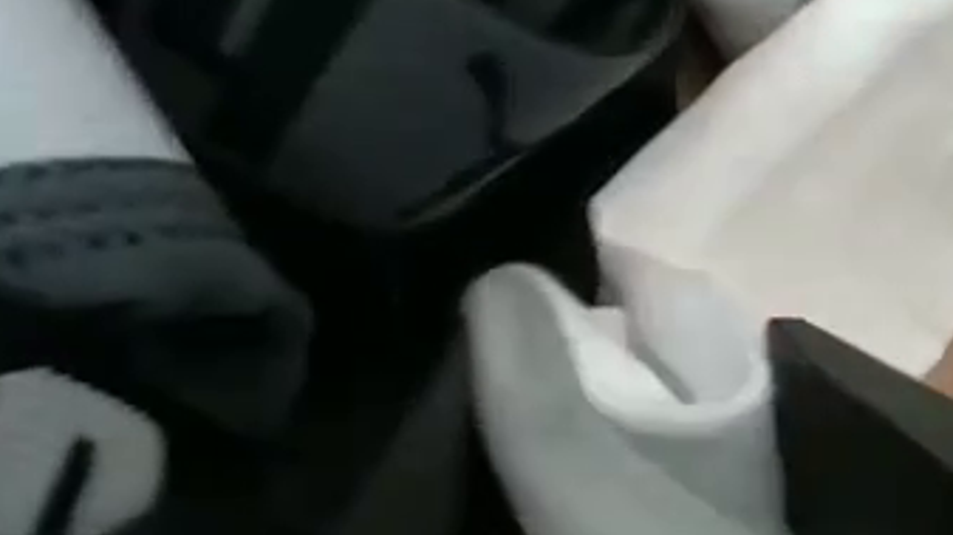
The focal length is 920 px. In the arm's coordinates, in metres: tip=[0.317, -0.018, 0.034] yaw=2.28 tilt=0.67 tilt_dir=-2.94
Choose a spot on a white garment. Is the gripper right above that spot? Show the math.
White garment: pixel (818, 242)
Going straight down, the gripper lands at: (624, 368)
Offset right in the picture ≈ 0.041 m
Offset up in the picture ≈ 0.022 m
Picture right, in the arm's axes = (cos(yaw), sin(yaw)) = (cos(2.28), sin(2.28)) = (-0.651, 0.759)
Picture up, in the arm's axes = (-sin(yaw), cos(yaw)) = (-0.759, -0.651)
Move = offset right × picture right + offset up × picture up = 0.041 × (-0.651, 0.759) + 0.022 × (-0.759, -0.651) = (-0.043, 0.017) m
New position = tip + move = (0.317, -0.018) + (-0.043, 0.017) = (0.274, -0.001) m
Distance to move = √((-0.043)² + 0.017²) = 0.046 m
Lined up (within 0.02 m)? 0.046 ≥ 0.02, so no
